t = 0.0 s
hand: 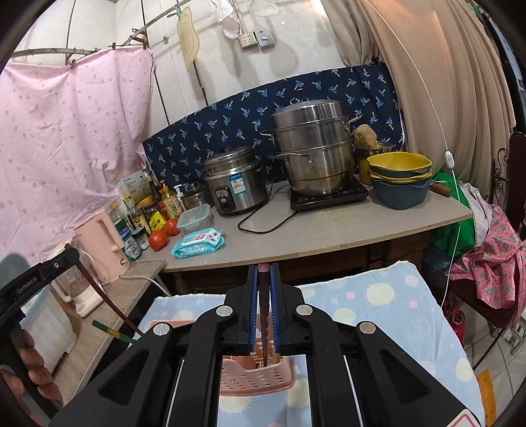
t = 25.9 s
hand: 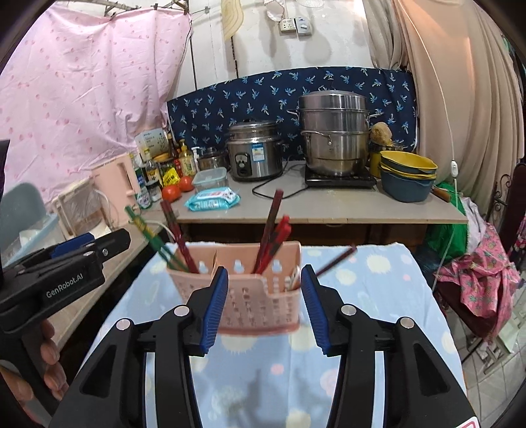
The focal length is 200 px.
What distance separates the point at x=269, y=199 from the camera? ~0.718 m
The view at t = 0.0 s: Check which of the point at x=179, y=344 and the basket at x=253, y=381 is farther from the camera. the basket at x=253, y=381
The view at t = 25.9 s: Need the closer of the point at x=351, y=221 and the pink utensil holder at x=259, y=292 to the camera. the pink utensil holder at x=259, y=292
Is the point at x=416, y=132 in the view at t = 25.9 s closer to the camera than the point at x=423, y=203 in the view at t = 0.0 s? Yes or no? no
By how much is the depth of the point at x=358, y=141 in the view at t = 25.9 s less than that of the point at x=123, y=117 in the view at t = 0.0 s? 0.169 m
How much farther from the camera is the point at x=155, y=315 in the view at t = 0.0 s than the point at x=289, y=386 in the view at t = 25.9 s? 0.225 m
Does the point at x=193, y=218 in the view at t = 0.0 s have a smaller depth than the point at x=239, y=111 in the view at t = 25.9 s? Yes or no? yes
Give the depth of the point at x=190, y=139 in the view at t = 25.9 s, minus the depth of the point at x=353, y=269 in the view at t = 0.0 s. 0.471 m
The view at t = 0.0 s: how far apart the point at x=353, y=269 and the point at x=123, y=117 ~1.346 m
